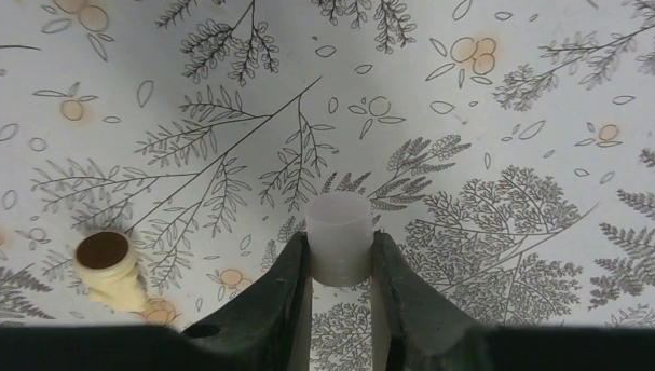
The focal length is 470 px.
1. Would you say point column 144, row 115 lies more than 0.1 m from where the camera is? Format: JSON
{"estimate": true}
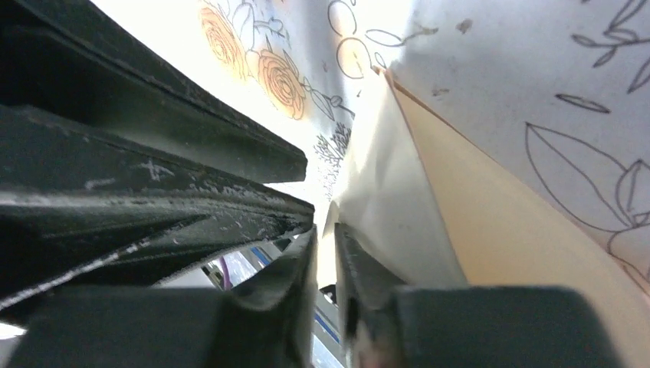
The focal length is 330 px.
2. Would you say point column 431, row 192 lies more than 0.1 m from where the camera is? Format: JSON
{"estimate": false}
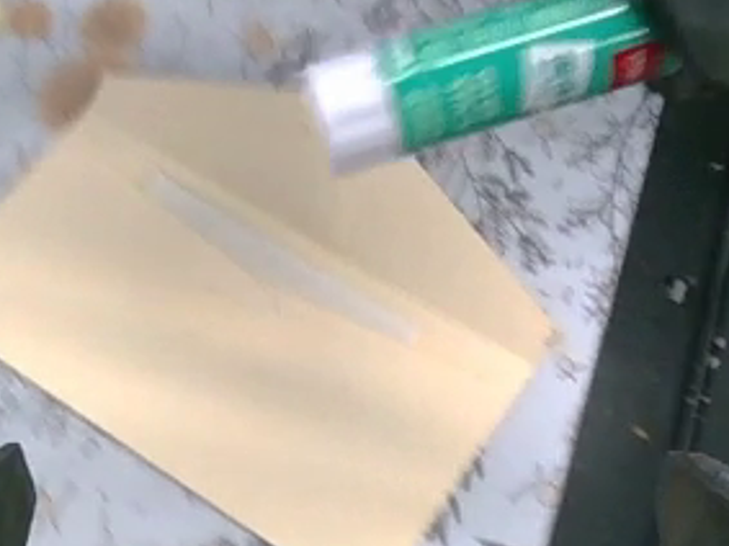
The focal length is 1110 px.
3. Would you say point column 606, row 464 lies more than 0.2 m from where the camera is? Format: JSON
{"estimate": true}
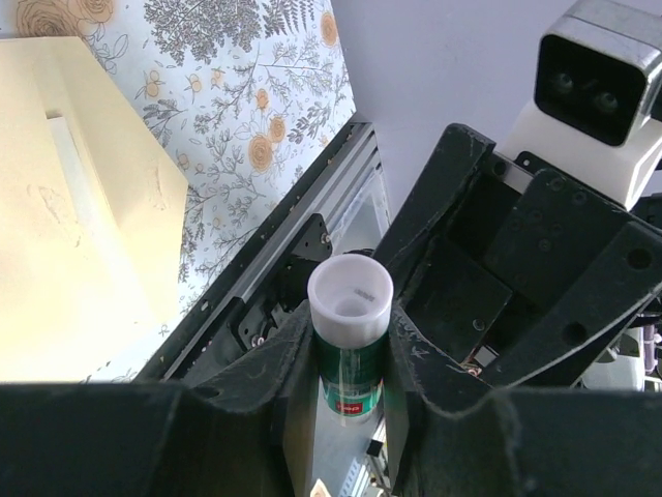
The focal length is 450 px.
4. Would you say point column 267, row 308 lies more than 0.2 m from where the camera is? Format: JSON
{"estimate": true}
